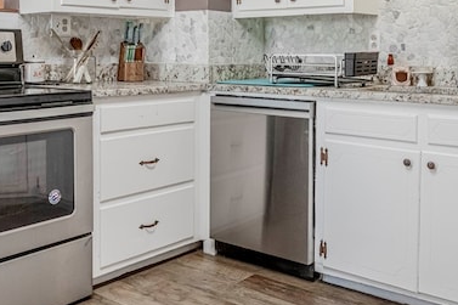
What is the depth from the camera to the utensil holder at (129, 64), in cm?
360.9
